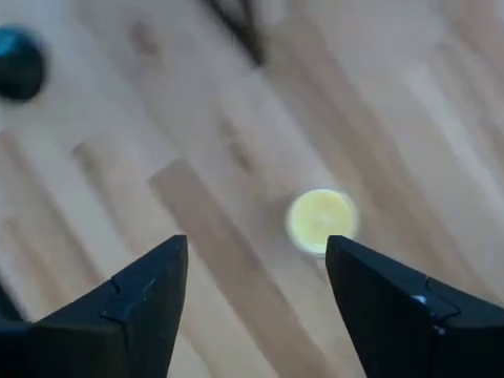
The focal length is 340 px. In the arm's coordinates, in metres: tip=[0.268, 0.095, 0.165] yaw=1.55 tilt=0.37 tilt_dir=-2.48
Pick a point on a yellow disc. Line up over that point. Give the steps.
Yellow disc: at (321, 219)
Where the gripper would land: (294, 196)
Offset right in the image ≈ 0.021 m
Offset up in the image ≈ -0.014 m
Image right, in the arm's axes = (cos(yaw), sin(yaw)) = (cos(1.55), sin(1.55)) = (0.021, 1.000)
Image up, in the arm's axes = (-sin(yaw), cos(yaw)) = (-1.000, 0.021)
Move = offset right × image right + offset up × image up = 0.021 × (0.021, 1.000) + (-0.014) × (-1.000, 0.021) = (0.014, 0.021) m
Target = tip + move = (0.268, 0.095) + (0.014, 0.021) = (0.282, 0.116) m
Distance to move = √(0.014² + 0.021²) = 0.025 m
Lined up before moving (within 0.02 m)? 0.025 ≥ 0.02, so no
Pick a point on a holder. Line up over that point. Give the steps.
Holder: at (13, 61)
Where the gripper would land: (294, 196)
Offset right in the image ≈ -0.239 m
Offset up in the image ≈ 0.113 m
Image right, in the arm's axes = (cos(yaw), sin(yaw)) = (cos(1.55), sin(1.55)) = (0.021, 1.000)
Image up, in the arm's axes = (-sin(yaw), cos(yaw)) = (-1.000, 0.021)
Move = offset right × image right + offset up × image up = -0.239 × (0.021, 1.000) + 0.113 × (-1.000, 0.021) = (-0.118, -0.237) m
Target = tip + move = (0.268, 0.095) + (-0.118, -0.237) = (0.150, -0.142) m
Distance to move = √((-0.118)² + (-0.237)²) = 0.265 m
Lined up before moving (within 0.02 m)? 0.265 ≥ 0.02, so no
